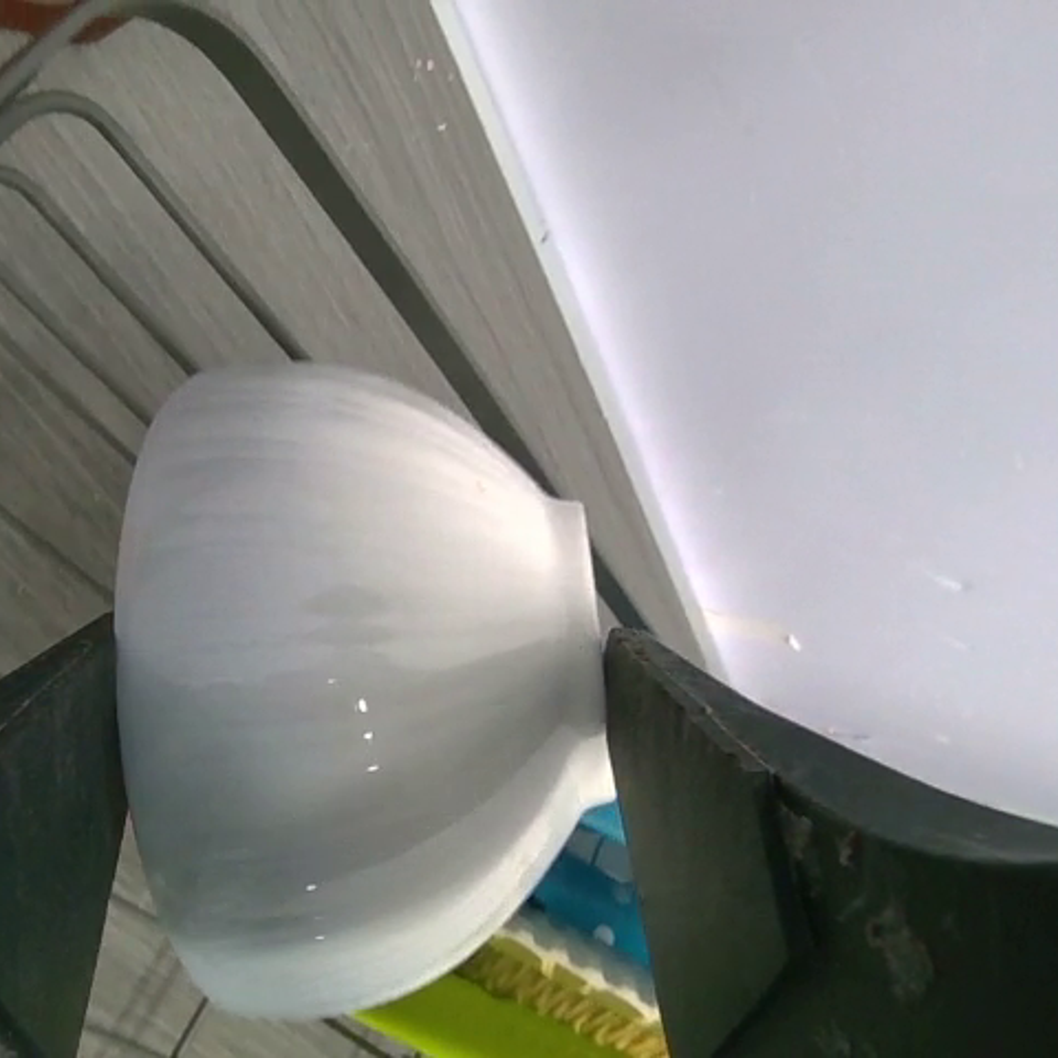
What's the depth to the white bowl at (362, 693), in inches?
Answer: 5.0in
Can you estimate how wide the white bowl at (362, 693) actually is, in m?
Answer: 0.069m
